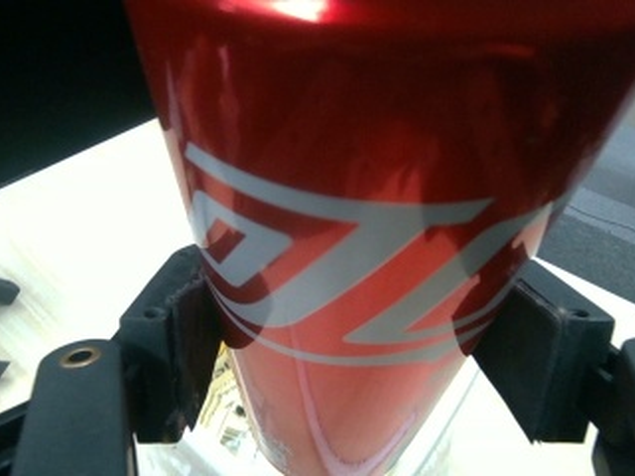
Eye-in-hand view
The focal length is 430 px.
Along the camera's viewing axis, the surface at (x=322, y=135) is 4 centimetres out.
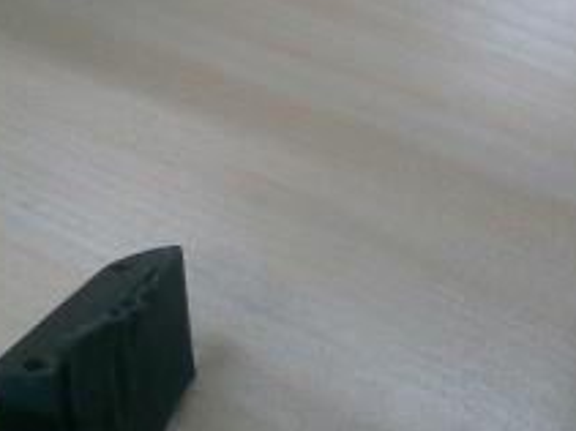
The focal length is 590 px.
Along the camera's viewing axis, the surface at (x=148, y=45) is 15 centimetres out.
